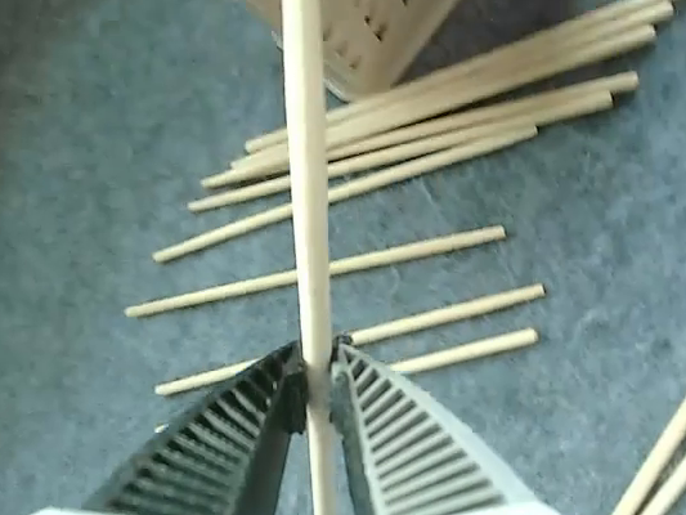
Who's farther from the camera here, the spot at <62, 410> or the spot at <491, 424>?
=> the spot at <62, 410>
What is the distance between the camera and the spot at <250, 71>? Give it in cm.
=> 28.4 cm
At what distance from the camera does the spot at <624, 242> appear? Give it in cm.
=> 22.5 cm
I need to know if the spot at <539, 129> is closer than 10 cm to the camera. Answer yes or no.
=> no
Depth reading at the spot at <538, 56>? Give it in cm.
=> 23.4 cm
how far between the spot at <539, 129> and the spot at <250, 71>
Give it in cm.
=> 13.9 cm
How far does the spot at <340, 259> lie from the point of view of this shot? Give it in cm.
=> 26.5 cm
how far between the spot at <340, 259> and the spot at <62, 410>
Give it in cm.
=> 18.6 cm
